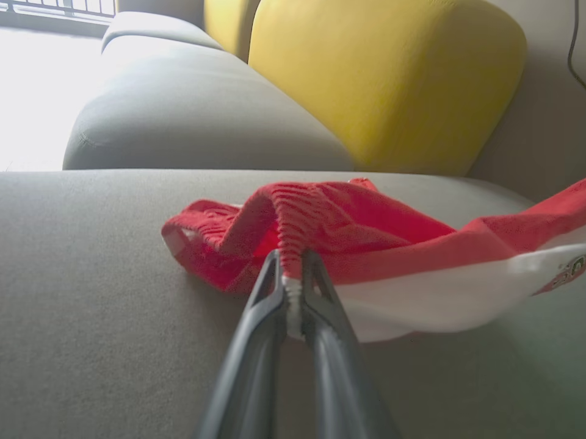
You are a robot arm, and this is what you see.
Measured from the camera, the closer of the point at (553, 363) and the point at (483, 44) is the point at (553, 363).
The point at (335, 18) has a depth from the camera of 0.759 metres.
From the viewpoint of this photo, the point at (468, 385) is 0.215 metres away.
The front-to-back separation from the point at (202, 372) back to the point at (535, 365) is 0.063 metres.
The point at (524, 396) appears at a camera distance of 0.221 metres.
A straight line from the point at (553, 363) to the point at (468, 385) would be 0.102 metres long.
